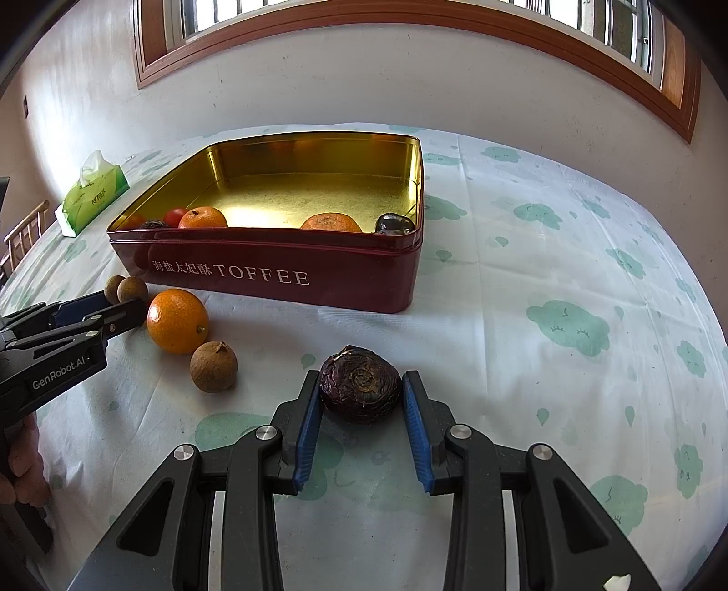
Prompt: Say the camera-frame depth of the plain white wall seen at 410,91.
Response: 43.4 centimeters.

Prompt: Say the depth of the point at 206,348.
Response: 11.7 centimeters.

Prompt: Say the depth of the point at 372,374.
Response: 11.1 centimeters.

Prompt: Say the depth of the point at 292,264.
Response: 13.9 centimeters.

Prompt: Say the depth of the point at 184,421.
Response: 11.3 centimeters.

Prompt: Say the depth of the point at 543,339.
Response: 14.3 centimeters.

